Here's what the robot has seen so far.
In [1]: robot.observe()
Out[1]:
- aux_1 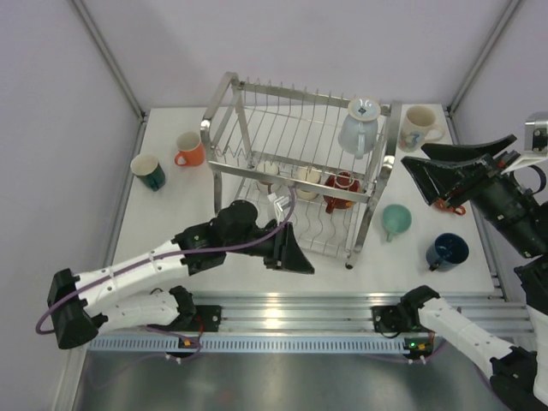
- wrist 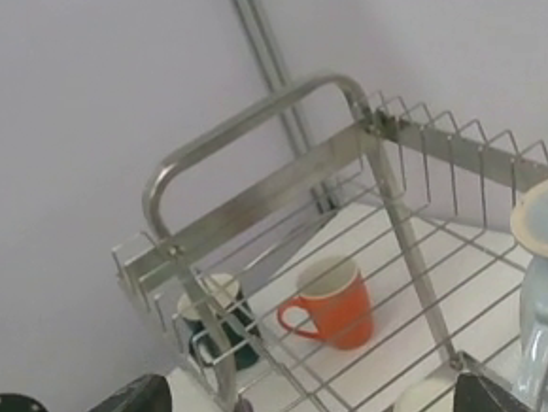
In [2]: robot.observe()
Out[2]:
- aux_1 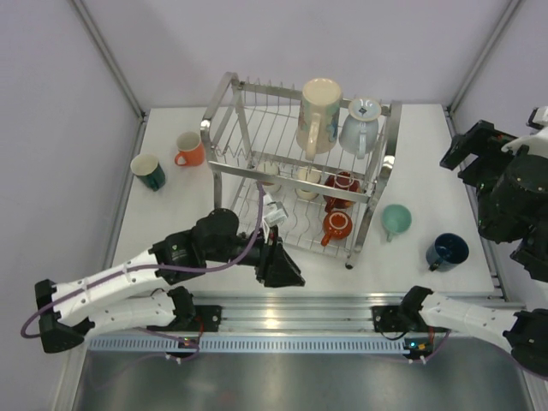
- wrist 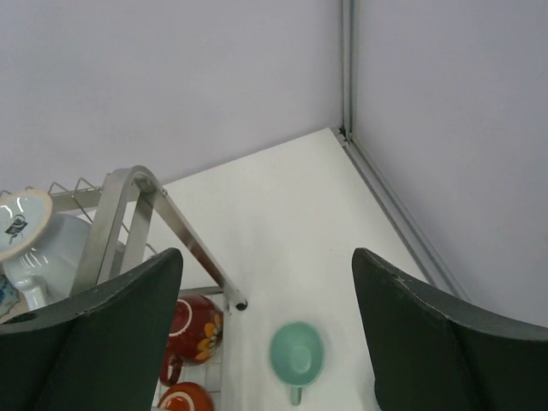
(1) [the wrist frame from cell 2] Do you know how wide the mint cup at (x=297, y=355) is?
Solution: 3.5 inches
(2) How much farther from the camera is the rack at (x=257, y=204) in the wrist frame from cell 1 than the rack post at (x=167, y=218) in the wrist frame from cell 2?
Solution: 7.8 inches
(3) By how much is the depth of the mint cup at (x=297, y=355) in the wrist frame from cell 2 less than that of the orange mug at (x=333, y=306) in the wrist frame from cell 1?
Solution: 13.5 inches
